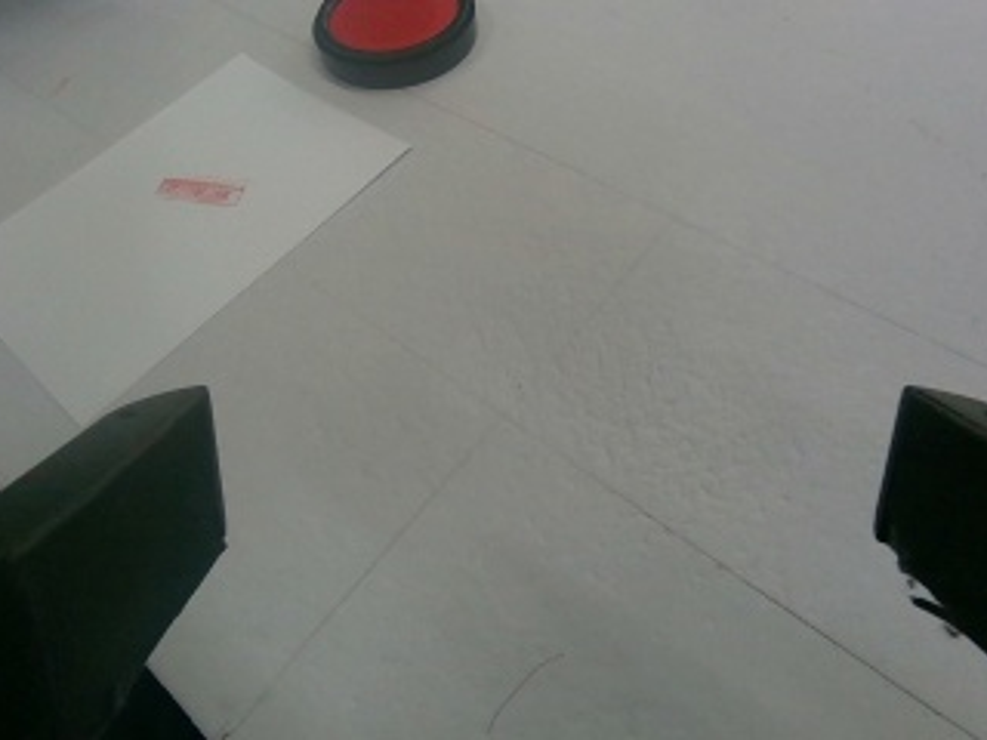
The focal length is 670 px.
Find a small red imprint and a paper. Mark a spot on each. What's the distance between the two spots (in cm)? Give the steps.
Small red imprint: at (180, 189), depth ≈ 25.4 cm
Paper: at (124, 254), depth ≈ 24.0 cm
Offset across the image ≈ 3.0 cm
Depth offset = 25.4 − 24.0 = 1.4 cm
Distance = √(offset across the image² + depth offset²) = √(3.0² + 1.4²) = 3.3 cm
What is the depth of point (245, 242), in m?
0.237
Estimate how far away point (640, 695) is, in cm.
15.2
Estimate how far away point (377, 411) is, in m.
0.197
